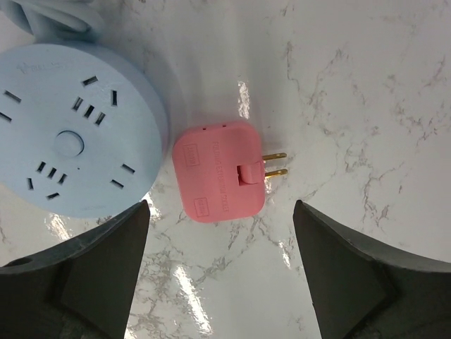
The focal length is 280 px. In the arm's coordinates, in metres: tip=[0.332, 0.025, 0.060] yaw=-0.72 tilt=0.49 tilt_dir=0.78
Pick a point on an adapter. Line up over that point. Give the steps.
Adapter: at (218, 160)
Going straight down, the gripper lands at: (219, 183)
Offset right in the image ≈ 0.000 m
Offset up in the image ≈ 0.017 m
Image right, in the arm's axes = (cos(yaw), sin(yaw)) = (cos(-0.72), sin(-0.72)) = (0.752, -0.659)
Image up, in the arm's axes = (-sin(yaw), cos(yaw)) = (0.659, 0.752)
Move = offset right × image right + offset up × image up = 0.000 × (0.752, -0.659) + 0.017 × (0.659, 0.752) = (0.011, 0.013) m
New position = tip + move = (0.332, 0.025) + (0.011, 0.013) = (0.343, 0.038) m
Distance to move = √(0.011² + 0.013²) = 0.017 m
Lined up to begin with (within 0.02 m)? 0.017 < 0.02, so yes
